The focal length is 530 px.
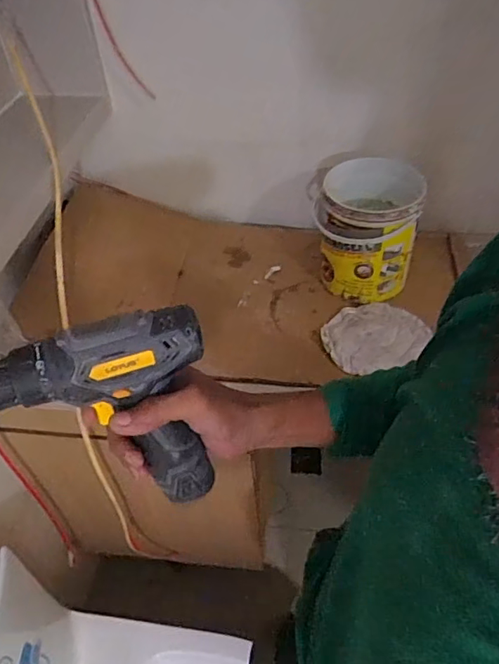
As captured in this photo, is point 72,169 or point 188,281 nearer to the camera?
point 188,281

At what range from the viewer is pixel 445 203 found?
1108mm

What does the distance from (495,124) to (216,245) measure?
57.7cm

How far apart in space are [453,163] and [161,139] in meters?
0.594

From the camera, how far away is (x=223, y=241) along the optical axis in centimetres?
109.3

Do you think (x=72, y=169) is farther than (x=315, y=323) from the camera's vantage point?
Yes

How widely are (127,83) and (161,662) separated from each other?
1.133 metres

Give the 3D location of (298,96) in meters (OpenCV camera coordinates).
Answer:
(0.092, -0.444, 0.989)

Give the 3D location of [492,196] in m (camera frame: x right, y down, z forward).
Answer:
(0.500, -0.278, 1.082)

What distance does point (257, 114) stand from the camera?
1.024 meters

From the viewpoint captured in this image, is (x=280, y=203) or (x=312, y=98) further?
(x=280, y=203)

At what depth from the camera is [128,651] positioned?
1.074 m

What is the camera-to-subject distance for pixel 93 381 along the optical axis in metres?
0.397

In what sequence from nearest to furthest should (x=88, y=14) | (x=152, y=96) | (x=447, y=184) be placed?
(x=88, y=14) < (x=152, y=96) < (x=447, y=184)

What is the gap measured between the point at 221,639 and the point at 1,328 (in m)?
0.773

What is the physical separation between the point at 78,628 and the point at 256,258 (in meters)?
0.846

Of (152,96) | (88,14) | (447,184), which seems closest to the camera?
(88,14)

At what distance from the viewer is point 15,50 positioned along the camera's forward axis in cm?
90.0

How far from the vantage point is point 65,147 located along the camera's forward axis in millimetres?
1088

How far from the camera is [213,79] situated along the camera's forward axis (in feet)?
3.110

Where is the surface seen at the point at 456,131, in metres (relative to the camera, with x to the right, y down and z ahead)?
(0.396, -0.383, 1.005)

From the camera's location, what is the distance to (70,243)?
97.7cm

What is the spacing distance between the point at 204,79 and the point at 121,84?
5.99 inches
